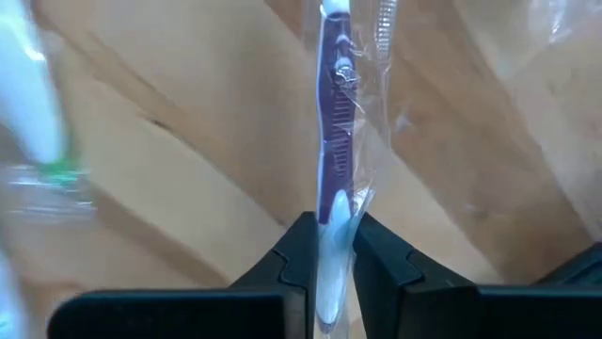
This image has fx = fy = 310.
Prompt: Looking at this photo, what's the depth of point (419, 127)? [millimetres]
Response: 108mm

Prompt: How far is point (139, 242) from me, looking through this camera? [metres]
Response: 0.117m

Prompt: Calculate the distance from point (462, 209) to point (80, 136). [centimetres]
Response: 14.3cm

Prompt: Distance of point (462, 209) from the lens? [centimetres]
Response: 12.4cm

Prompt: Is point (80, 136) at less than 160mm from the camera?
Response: yes

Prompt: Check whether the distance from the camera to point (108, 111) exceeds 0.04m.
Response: yes

